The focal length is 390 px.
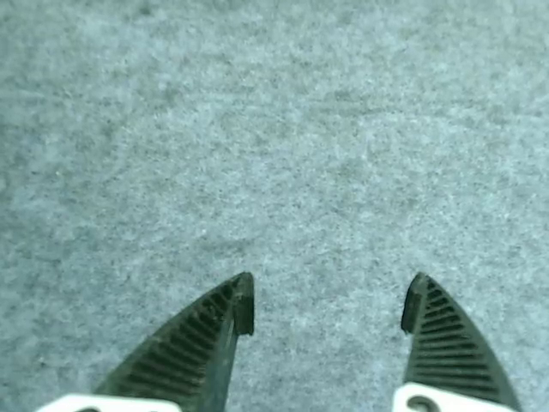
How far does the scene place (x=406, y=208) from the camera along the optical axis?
0.16 metres

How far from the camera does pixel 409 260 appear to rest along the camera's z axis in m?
0.16

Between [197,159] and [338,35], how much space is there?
8.5 cm

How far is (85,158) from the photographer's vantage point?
0.15 metres

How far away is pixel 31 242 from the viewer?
0.14m

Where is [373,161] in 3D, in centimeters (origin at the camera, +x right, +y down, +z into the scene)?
(3.8, -1.9, 16.5)

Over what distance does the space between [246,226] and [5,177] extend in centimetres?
9.2

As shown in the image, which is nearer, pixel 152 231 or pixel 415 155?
pixel 152 231

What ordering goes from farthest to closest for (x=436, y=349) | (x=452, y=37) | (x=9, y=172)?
(x=452, y=37)
(x=9, y=172)
(x=436, y=349)

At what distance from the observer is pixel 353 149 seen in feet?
0.54

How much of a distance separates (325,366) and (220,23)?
0.486 feet

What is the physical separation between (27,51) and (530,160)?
0.22m

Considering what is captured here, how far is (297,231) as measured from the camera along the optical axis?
0.15 metres

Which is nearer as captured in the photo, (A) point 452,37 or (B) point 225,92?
(B) point 225,92

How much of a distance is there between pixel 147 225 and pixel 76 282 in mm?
31

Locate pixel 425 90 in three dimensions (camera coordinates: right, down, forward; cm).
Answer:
(6.4, -5.3, 17.5)

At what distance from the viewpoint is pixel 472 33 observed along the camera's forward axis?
18.5 centimetres

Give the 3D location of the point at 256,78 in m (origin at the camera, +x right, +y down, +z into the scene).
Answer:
(-0.012, -0.055, 0.166)

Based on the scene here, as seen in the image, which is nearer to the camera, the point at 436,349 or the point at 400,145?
the point at 436,349

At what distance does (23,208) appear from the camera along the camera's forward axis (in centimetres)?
14.4

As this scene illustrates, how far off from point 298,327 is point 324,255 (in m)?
0.03

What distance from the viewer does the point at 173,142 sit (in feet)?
0.51

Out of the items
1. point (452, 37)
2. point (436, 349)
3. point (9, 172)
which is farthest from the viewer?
point (452, 37)
